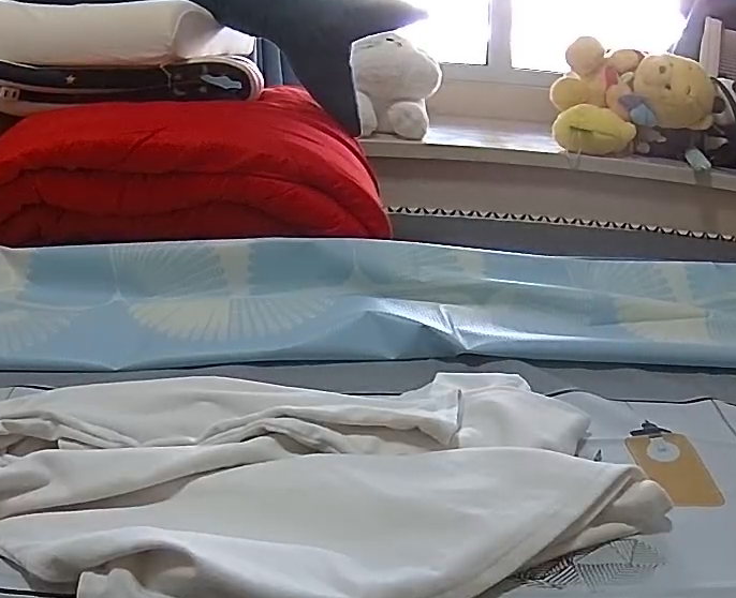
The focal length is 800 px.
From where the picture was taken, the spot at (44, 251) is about 101.1 centimetres away.
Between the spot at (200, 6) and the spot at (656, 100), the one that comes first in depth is the spot at (200, 6).
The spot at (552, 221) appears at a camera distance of 154.4 centimetres.
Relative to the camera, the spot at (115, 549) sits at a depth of 44.5 centimetres.
